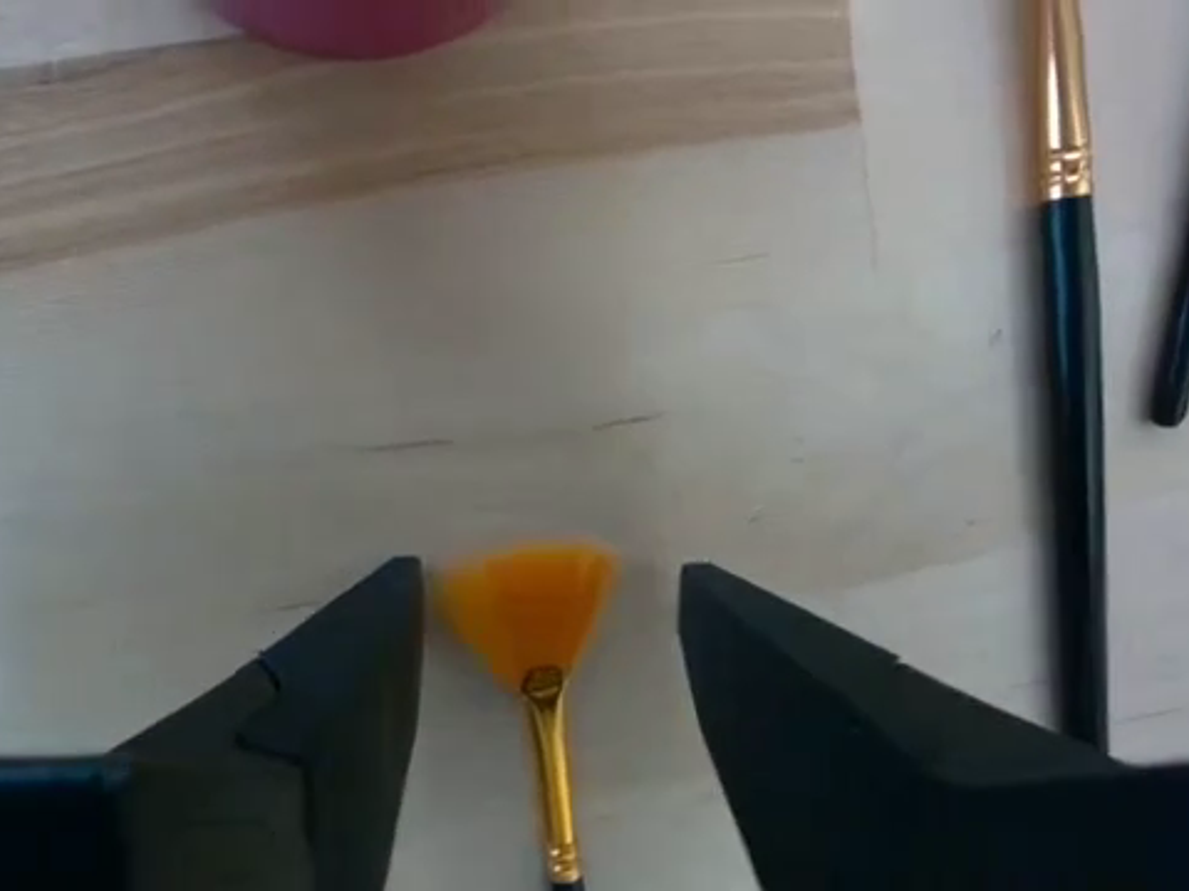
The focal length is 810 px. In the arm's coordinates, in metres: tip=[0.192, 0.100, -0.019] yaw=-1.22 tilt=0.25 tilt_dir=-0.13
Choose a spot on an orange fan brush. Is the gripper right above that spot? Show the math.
Orange fan brush: pixel (531, 617)
Where the gripper would land: (554, 592)
Gap right in the picture: about -0.005 m
Gap up in the picture: about 0.003 m
Picture right, in the arm's axes = (cos(yaw), sin(yaw)) = (cos(-1.22), sin(-1.22)) = (0.344, -0.939)
Picture up, in the arm's axes = (-sin(yaw), cos(yaw)) = (0.939, 0.344)
Move = gap right * picture right + gap up * picture up = -0.005 * (0.344, -0.939) + 0.003 * (0.939, 0.344) = (0.001, 0.006) m
New position = tip + move = (0.192, 0.100) + (0.001, 0.006) = (0.193, 0.106) m
Distance to move = sqrt(0.001^2 + 0.006^2) = 0.006 m
Lined up (within 0.02 m)? 0.006 < 0.02, so yes
